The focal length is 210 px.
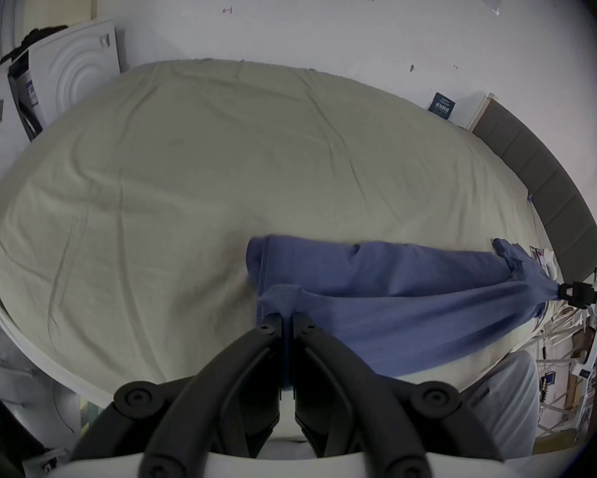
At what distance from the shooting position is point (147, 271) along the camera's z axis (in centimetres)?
16.2

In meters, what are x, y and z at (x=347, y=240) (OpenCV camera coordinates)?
(0.055, 0.002, 0.231)

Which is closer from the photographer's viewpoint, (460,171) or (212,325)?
(212,325)

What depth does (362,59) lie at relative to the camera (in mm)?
733

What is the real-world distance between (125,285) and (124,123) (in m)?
0.354

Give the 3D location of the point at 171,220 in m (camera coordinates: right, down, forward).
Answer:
(-0.138, -0.019, 0.195)

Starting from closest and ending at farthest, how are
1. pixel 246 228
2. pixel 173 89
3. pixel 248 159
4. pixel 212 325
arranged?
pixel 212 325
pixel 246 228
pixel 248 159
pixel 173 89

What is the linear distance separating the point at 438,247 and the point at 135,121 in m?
0.580

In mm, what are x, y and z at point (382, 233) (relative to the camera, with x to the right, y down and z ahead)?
(107, -6, 248)

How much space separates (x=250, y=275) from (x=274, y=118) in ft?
1.008

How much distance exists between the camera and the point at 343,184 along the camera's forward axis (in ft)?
0.922

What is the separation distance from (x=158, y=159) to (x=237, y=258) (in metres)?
0.198

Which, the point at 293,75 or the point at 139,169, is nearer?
the point at 139,169

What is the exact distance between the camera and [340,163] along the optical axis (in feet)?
1.003

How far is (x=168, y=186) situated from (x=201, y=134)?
0.122 meters

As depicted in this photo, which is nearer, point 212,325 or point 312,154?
point 212,325

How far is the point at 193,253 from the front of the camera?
184mm

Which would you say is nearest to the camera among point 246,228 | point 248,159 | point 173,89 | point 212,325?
point 212,325

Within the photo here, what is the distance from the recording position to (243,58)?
0.719m

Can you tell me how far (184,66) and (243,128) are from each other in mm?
616

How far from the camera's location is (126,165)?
21.6cm

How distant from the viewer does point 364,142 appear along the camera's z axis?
1.200 feet

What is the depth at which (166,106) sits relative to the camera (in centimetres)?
31.7
